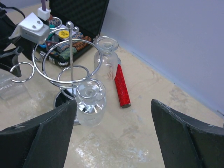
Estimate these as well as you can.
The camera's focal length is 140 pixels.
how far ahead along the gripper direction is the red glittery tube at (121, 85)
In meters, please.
~0.259 m
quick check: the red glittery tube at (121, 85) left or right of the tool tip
right
